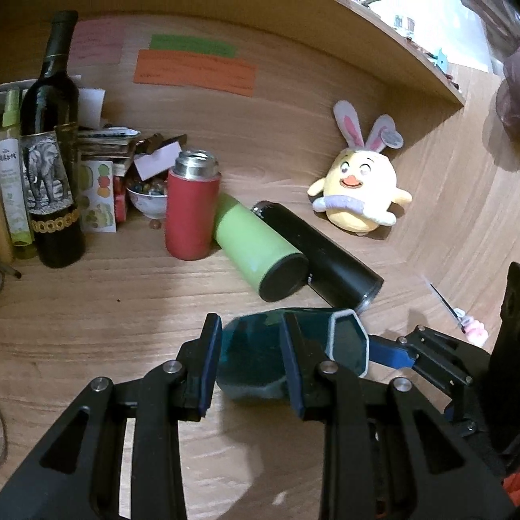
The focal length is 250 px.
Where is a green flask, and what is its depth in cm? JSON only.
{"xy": [259, 250], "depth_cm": 25.8}
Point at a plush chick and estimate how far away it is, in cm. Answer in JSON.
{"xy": [363, 192], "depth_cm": 41.7}
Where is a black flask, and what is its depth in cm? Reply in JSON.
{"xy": [323, 254], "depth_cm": 28.0}
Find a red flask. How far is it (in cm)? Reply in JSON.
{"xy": [193, 208], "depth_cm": 26.3}
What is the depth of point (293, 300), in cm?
28.8
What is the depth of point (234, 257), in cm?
28.7
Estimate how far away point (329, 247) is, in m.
0.286
